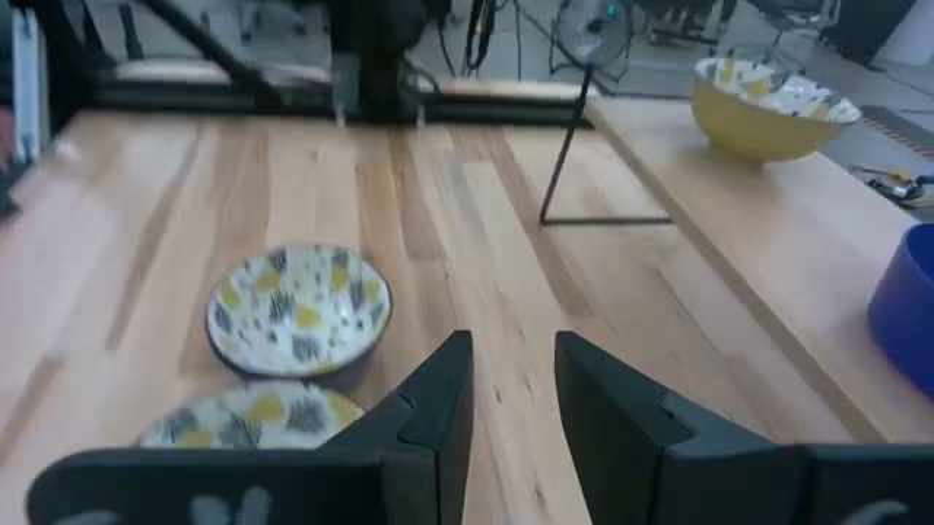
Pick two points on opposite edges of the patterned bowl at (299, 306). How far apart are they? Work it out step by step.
Real size ≈ 12.1 cm
Edge pixels: (206, 320), (392, 304)
Apparent size = √((392 - 206)² + (320 - 304)²) = 187 px
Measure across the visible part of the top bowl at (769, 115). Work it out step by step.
Real size ≈ 10.3 cm
Edge pixels: (695, 93), (835, 136)
Apparent size = √((835 - 695)² + (136 - 93)²) = 146 px
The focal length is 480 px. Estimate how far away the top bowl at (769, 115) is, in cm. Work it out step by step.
Depth = focal length × real size / apparent size = 480 × 10.3 / 146 = 33.9 cm
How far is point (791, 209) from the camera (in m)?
0.339
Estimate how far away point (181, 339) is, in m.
0.357
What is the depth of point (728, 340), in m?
0.442
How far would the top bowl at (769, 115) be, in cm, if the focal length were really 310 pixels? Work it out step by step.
Depth = focal length × real size / apparent size = 310 × 10.3 / 146 = 21.9 cm
